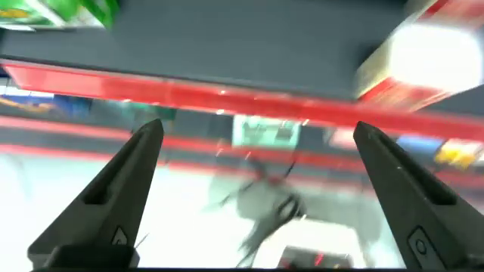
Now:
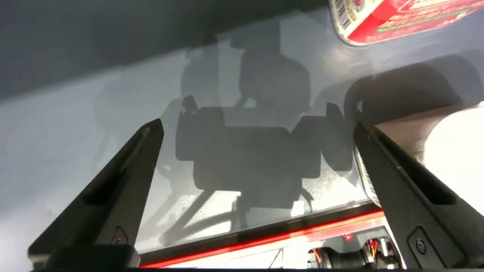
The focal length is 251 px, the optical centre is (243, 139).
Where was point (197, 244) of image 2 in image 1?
[304, 91]
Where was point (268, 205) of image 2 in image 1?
[350, 86]
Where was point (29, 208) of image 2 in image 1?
[215, 40]
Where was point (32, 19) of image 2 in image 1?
out of view
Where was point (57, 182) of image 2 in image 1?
[236, 33]
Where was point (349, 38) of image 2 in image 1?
[416, 21]
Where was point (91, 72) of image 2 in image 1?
out of view
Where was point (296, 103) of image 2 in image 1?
[378, 43]
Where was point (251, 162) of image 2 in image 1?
[346, 62]
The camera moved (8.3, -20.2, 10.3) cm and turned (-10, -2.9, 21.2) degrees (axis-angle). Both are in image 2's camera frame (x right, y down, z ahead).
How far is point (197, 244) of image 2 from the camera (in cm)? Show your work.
In image 1: (304, 91)
Lens distortion: small
Without the rotation = (304, 91) rotated by (10, 2.9, -21.2) degrees = (290, 20)
Shift in y = 20 - 244 = -224 px
Pixels from centre = 20 - 139 = -119 px
Depth = (focal length * move down - pixels from centre * move ahead) / shift = (251 * (-20.2) - (-119) * 10.3) / (-224) = (-5070.2 - (-1225.7)) / (-224) = -3844.5 / (-224) = 17.2 cm
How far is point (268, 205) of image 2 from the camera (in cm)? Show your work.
In image 1: (350, 86)
Lens distortion: small
Without the rotation = (350, 86) rotated by (10, 2.9, -21.2) degrees = (336, -5)
Shift in y = -5 - 205 = -210 px
Pixels from centre = -5 - 139 = -144 px
Depth = (focal length * move down - pixels from centre * move ahead) / shift = (251 * (-20.2) - (-144) * 10.3) / (-210) = (-5070.2 - (-1483.2)) / (-210) = -3587 / (-210) = 17.1 cm
